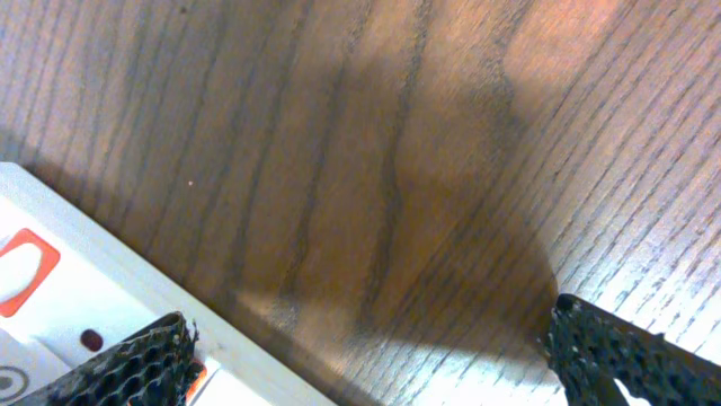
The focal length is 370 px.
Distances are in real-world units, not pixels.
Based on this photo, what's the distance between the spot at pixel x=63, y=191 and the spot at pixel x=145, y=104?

Best guess: 44 mm.

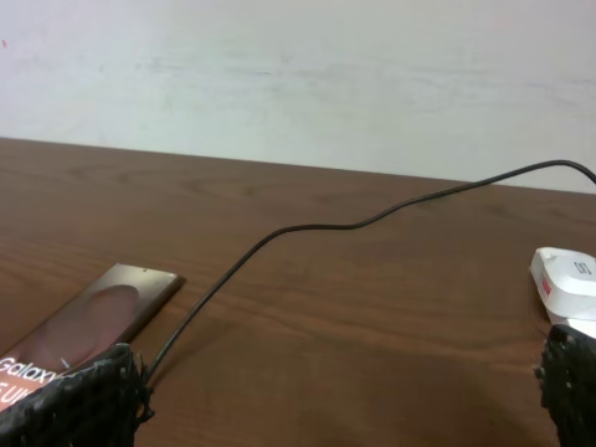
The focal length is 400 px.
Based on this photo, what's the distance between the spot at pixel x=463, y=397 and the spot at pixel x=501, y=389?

Best guess: 29 mm.

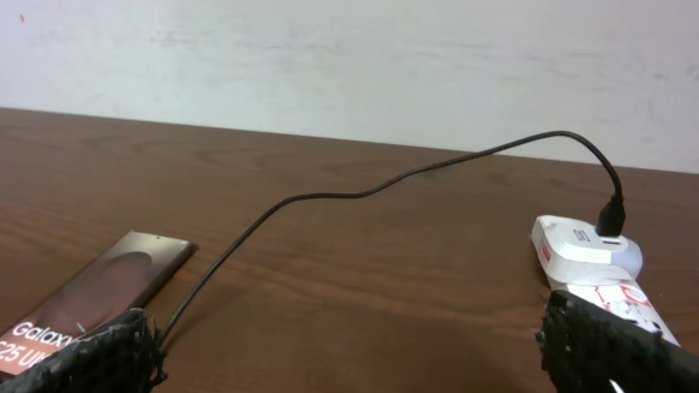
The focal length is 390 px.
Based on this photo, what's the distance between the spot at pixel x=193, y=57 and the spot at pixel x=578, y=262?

Best guess: 571 mm.

